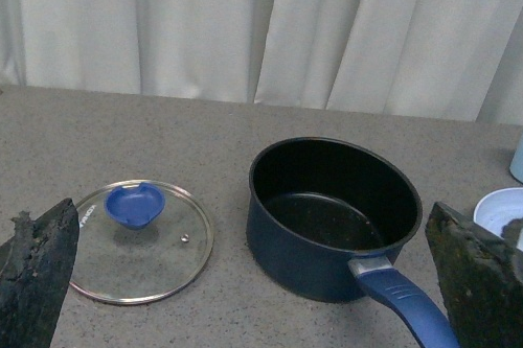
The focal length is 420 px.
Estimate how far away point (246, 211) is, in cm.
50.6
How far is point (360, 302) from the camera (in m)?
0.408
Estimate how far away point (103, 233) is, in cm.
45.9
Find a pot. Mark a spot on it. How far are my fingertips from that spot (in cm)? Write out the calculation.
Where the fingertips would meet: pixel (253, 213), depth ≈ 10.2 cm
Pot: pixel (335, 214), depth ≈ 50.0 cm
Ahead = object depth − fingertip depth = 50.0 − 10.2 = 39.8 cm
Right of the fingertips ≈ 13.9 cm
Down from the fingertips ≈ 7.4 cm
Distance = √(ahead² + right² + down²) = √(39.8² + 13.9² + 7.4²) = 42.8 cm
